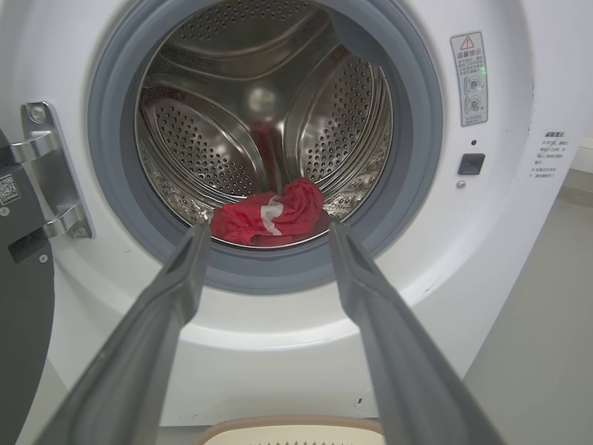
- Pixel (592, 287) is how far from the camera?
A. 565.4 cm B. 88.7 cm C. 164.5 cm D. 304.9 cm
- B
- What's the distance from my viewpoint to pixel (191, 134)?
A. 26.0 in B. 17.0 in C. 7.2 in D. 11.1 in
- A
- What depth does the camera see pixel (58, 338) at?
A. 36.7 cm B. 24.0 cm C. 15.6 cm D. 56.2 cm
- A
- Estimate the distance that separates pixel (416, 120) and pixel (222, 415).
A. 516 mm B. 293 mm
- A
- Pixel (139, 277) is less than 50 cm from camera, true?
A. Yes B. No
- A
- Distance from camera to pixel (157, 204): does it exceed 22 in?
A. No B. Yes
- A
